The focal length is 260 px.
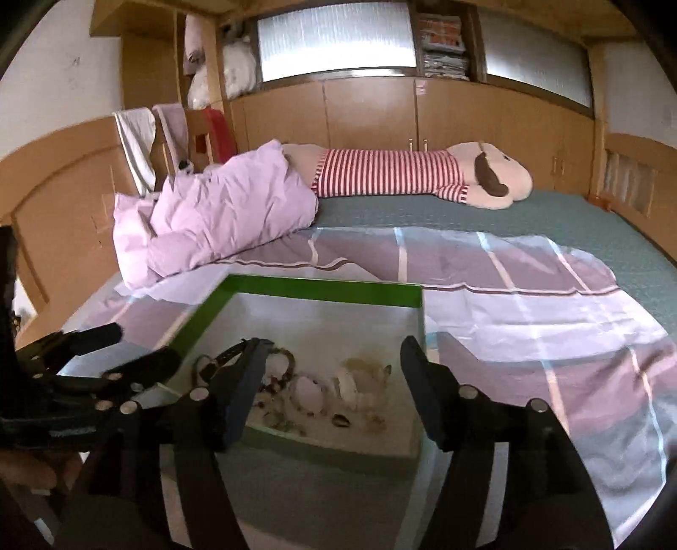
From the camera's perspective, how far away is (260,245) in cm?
60.3

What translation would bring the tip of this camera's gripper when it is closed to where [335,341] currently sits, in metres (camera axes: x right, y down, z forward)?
(0.001, 0.049, 0.204)

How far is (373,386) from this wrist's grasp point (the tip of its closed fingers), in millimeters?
139

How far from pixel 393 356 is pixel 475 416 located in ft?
0.784

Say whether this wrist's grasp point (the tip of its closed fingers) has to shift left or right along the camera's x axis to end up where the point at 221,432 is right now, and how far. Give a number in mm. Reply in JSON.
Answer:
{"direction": "left", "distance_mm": 35}

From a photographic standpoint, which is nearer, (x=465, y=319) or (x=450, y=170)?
(x=465, y=319)

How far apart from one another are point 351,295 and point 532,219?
0.686 metres

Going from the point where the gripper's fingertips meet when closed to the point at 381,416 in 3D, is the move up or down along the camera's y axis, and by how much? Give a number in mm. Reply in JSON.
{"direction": "down", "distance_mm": 99}

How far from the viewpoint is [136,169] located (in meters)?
0.550

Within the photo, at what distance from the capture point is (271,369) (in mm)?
301

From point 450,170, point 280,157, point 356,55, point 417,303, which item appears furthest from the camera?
point 356,55

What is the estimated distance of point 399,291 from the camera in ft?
1.019

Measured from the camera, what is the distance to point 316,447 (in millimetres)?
160

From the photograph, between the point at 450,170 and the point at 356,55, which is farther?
the point at 356,55

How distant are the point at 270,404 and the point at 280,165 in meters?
0.583

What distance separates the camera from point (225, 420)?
67 mm

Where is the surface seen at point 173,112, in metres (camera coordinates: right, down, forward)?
(-0.547, -0.556, 0.629)

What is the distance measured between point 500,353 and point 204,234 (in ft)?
1.942

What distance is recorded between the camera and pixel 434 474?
17.4 centimetres

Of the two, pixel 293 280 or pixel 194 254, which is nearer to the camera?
pixel 293 280

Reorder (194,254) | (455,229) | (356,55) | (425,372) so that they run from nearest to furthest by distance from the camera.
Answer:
(425,372), (194,254), (455,229), (356,55)

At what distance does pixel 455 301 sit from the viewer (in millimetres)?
375

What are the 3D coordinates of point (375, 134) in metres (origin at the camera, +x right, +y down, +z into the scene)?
(0.173, -0.594, 0.974)

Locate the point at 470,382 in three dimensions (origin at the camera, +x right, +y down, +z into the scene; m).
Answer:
(0.152, 0.119, 0.246)

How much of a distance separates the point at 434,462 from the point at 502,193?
0.792 m

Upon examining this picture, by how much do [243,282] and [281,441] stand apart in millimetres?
247

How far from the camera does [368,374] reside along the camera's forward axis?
252mm
